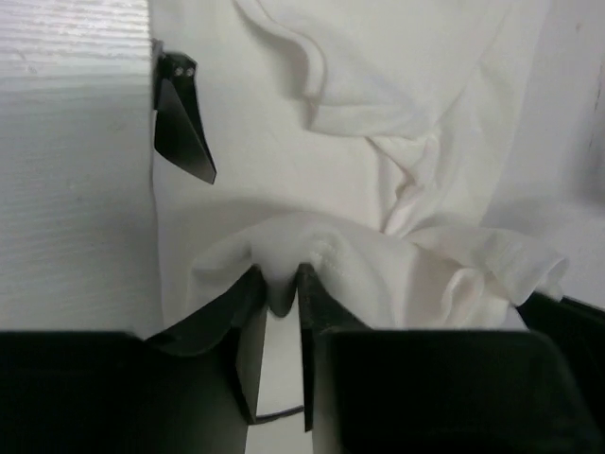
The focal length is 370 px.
Which is further off, point [559, 51] or point [330, 156]? Point [559, 51].
What's the range from the camera to point [359, 100]? 19.6 cm.
Between point [80, 96] and point [316, 26], what's the distance? 11.2 cm.
From where this photo was taken, how far away is point [15, 36]? 13.7 cm.
So how far is point [359, 100] from point [26, 231]? 17.0 cm.
Does point [316, 26] appear closer to the camera than point [80, 96] in this picture? No.
How far does the camera sit from point [26, 231]? 15.9 cm.
how far apart point [330, 156] and point [559, 51] 19.4 cm.
